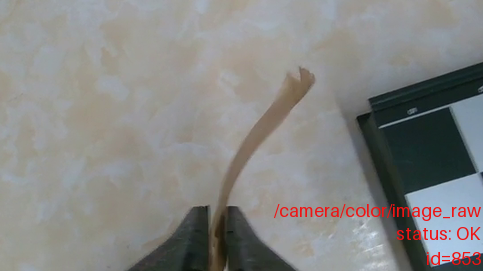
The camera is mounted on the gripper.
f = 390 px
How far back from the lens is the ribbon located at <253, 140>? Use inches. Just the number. 9.4
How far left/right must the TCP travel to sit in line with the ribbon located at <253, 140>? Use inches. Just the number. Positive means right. 0.8
